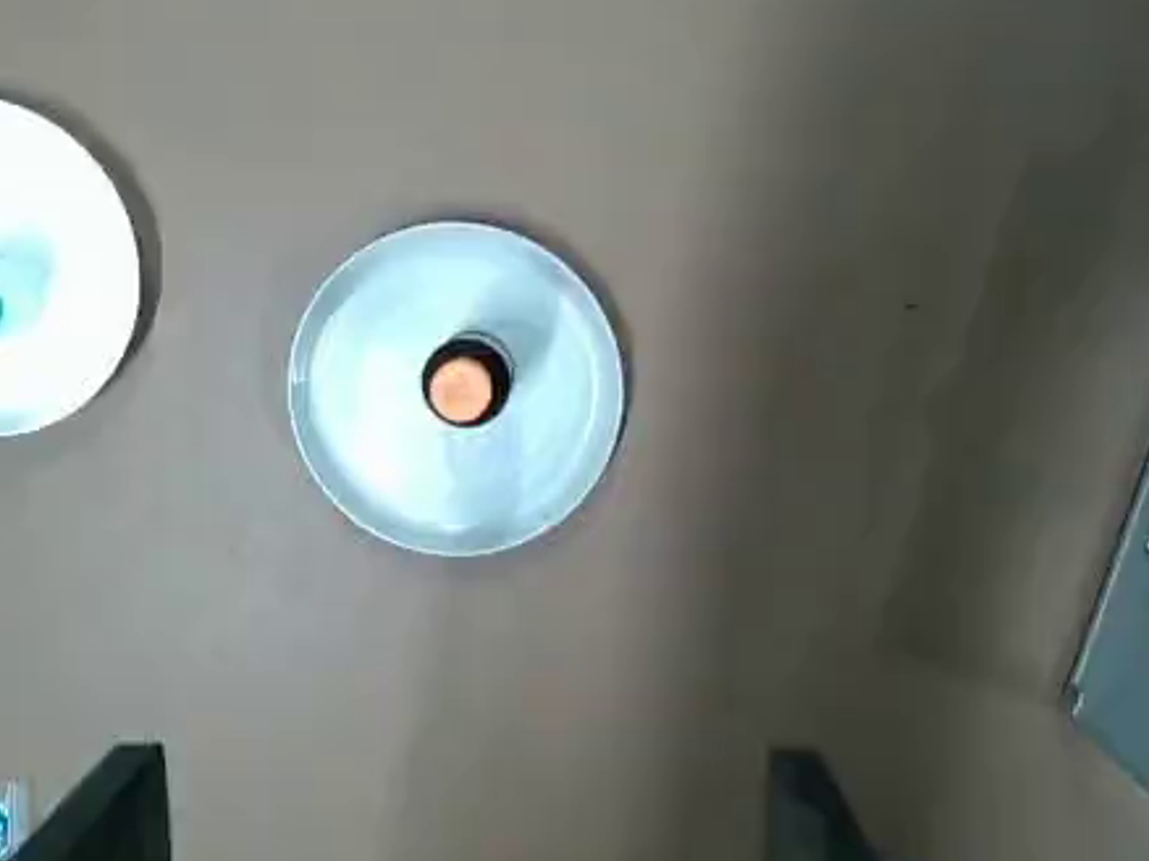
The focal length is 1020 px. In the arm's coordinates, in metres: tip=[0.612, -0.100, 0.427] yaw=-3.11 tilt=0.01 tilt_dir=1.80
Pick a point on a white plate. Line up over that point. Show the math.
White plate: at (431, 486)
Going straight down, the gripper lands at: (522, 419)
Gap right in the picture ≈ -0.053 m
Gap up in the picture ≈ -0.038 m
Picture right, in the arm's axes = (cos(yaw), sin(yaw)) = (cos(-3.11), sin(-3.11)) = (-1.000, -0.032)
Picture up, in the arm's axes = (-sin(yaw), cos(yaw)) = (0.032, -1.000)
Move = gap right * picture right + gap up * picture up = -0.053 * (-1.000, -0.032) + (-0.038) * (0.032, -1.000) = (0.052, 0.040) m
Goal = tip + move = (0.612, -0.100) + (0.052, 0.040) = (0.664, -0.060) m
Distance to move = sqrt(0.052^2 + 0.040^2) = 0.066 m
Already lined up (within 0.02 m)? 0.066 >= 0.02, so no
